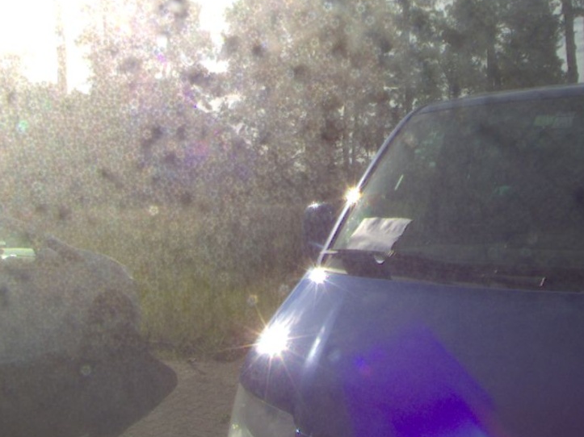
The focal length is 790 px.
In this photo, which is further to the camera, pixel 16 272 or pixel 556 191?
pixel 16 272

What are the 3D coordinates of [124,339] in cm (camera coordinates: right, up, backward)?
(-156, -107, -730)

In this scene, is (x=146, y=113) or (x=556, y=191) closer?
(x=556, y=191)

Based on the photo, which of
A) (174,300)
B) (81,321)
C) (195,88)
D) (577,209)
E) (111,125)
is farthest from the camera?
(111,125)

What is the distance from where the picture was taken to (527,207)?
3.71 m

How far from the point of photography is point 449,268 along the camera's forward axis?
2415mm

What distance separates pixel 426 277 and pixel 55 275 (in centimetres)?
473

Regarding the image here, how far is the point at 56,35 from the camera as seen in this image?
31.8 metres

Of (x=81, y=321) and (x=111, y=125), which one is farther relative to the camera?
(x=111, y=125)

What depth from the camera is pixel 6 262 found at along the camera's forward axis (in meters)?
6.34

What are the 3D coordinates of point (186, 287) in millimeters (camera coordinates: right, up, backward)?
(-1287, -796, -9539)

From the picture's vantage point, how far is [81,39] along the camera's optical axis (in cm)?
6291

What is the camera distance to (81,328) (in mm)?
6795

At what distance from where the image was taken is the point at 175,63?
59407mm

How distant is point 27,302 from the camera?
627 cm

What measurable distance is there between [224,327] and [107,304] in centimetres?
121

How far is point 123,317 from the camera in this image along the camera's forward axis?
7249mm

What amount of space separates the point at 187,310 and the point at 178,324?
944 mm

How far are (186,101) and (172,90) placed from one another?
5284mm

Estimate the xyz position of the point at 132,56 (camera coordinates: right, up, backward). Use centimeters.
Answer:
(-1246, 1205, -6076)

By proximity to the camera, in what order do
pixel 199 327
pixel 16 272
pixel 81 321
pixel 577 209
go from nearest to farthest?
pixel 577 209
pixel 16 272
pixel 81 321
pixel 199 327

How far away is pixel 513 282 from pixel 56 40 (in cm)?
3229

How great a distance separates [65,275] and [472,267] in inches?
194
